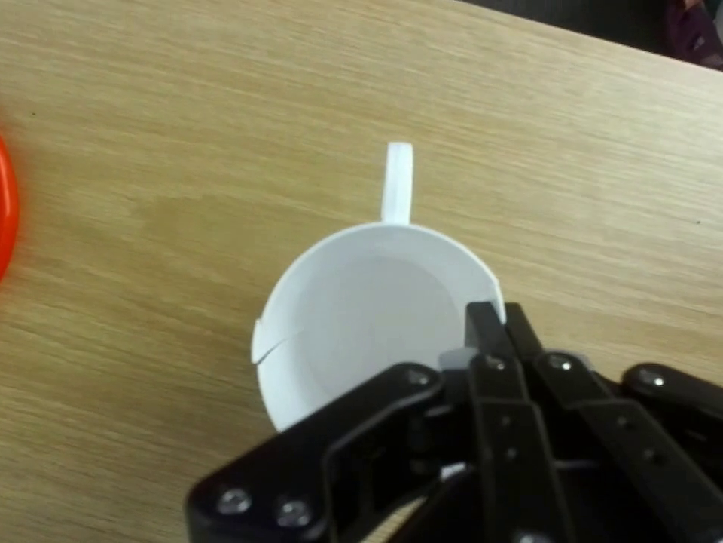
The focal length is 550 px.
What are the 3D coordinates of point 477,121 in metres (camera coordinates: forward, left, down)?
(0.261, -0.056, -0.072)

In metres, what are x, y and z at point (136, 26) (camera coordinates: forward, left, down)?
(0.268, 0.105, -0.115)

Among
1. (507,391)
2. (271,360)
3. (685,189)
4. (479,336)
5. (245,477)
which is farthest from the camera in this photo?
(685,189)

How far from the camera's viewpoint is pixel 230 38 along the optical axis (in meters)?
0.27

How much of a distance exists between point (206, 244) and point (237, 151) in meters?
0.05

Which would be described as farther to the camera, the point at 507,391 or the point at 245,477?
the point at 507,391

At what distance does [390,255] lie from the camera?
0.592 ft

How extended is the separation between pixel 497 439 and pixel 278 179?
19.6 centimetres

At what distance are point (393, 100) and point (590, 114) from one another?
0.310ft

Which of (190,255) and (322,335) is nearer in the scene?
(322,335)

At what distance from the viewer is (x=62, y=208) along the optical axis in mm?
266

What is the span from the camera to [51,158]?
0.27 meters

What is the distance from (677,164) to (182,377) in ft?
0.84

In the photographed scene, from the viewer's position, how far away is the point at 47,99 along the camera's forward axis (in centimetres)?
26.8

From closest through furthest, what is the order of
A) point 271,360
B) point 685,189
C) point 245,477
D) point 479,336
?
point 245,477
point 479,336
point 271,360
point 685,189

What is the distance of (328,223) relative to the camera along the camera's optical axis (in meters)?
0.26

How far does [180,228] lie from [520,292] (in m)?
0.16

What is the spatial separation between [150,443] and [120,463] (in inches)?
0.63

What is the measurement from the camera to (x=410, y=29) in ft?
0.86

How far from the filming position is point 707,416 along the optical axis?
10.3cm

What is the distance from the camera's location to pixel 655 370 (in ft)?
0.39

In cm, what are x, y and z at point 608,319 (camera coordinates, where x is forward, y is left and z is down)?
(25.6, -11.8, 2.3)

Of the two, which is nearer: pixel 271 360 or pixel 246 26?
pixel 271 360
